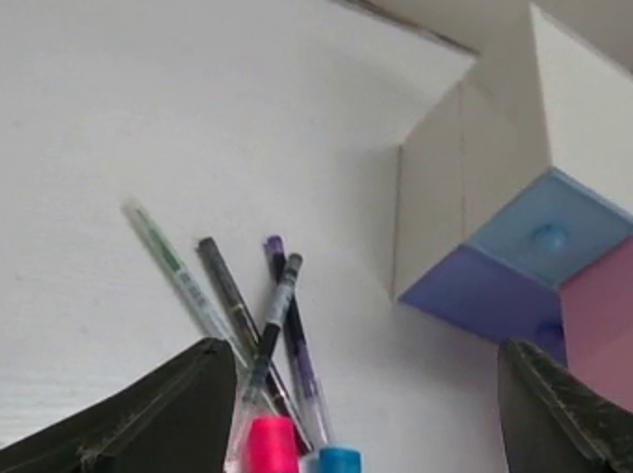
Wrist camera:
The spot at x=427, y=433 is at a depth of 45 centimetres.
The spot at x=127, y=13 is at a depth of 53 centimetres.
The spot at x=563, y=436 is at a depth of 9 centimetres.
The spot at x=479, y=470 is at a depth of 46 centimetres.
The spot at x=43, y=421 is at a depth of 34 centimetres.
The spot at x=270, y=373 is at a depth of 41 centimetres.
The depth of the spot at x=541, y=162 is 40 centimetres.
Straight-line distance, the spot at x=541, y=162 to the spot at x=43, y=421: 29 centimetres.
